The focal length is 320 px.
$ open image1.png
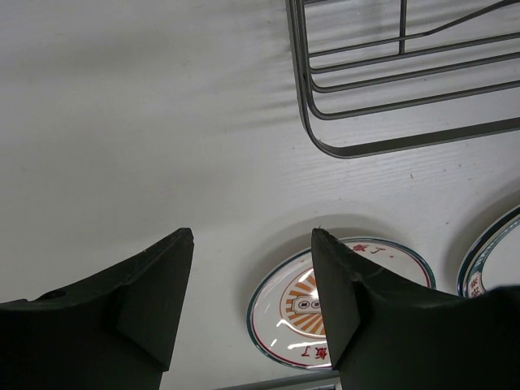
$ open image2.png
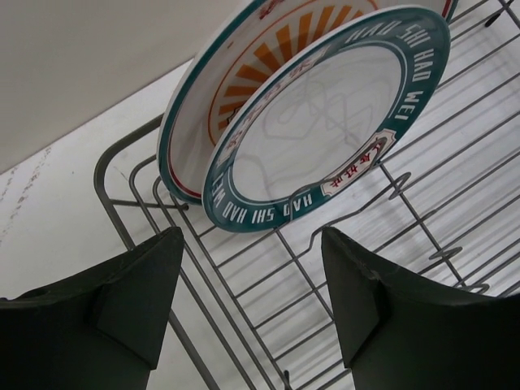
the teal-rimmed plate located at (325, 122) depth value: 212mm
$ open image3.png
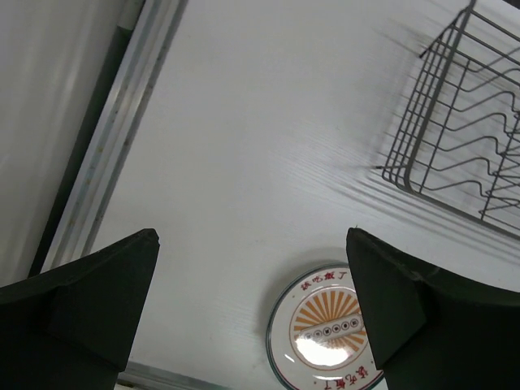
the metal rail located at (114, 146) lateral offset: 185mm left
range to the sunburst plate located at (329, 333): 462mm
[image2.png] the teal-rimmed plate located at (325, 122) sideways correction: 48mm right
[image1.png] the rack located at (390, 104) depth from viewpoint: 243mm
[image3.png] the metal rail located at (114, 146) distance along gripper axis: 230mm
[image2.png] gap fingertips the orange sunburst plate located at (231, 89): 68mm
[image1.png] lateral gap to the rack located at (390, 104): 105mm right
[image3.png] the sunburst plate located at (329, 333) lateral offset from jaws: 104mm right
